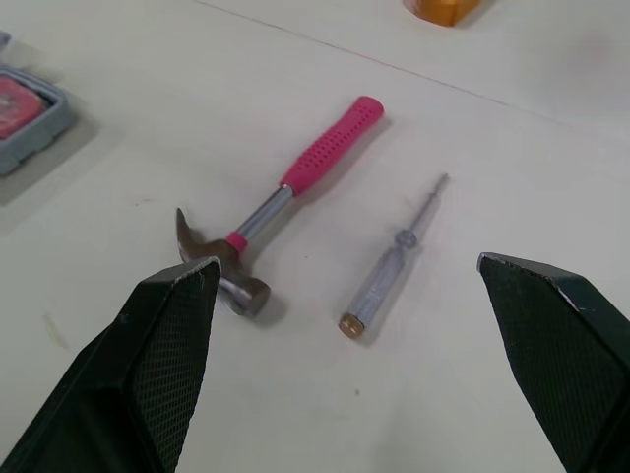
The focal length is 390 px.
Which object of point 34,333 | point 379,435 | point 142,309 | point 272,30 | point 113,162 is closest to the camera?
point 142,309

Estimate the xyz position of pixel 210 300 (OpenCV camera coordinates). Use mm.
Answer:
(-27, 16, 96)

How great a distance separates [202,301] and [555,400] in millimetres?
75

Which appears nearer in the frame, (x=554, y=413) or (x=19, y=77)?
(x=554, y=413)

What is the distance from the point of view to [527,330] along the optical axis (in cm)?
8.1

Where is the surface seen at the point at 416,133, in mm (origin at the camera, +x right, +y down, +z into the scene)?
(73, -76, 282)

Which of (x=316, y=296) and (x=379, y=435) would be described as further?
(x=316, y=296)

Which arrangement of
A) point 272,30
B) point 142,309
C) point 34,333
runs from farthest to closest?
point 272,30 > point 34,333 > point 142,309

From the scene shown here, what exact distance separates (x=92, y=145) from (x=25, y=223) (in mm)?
69

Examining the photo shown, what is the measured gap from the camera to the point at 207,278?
0.310 feet

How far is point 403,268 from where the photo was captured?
0.708 feet

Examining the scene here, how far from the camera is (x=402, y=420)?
0.16m

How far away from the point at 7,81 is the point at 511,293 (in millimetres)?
342

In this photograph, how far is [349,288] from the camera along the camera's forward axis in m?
0.21

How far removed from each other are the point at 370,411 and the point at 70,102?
0.970 ft

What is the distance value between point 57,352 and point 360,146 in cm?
21.4

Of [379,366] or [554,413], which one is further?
[379,366]

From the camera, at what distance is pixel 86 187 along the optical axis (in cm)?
24.0

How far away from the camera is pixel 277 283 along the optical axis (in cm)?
20.7

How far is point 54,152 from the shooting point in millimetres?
255

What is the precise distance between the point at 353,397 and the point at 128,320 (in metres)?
0.13

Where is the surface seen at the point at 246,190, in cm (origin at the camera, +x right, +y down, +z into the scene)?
(-4.5, -2.9, 24.2)

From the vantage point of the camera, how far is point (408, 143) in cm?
27.6
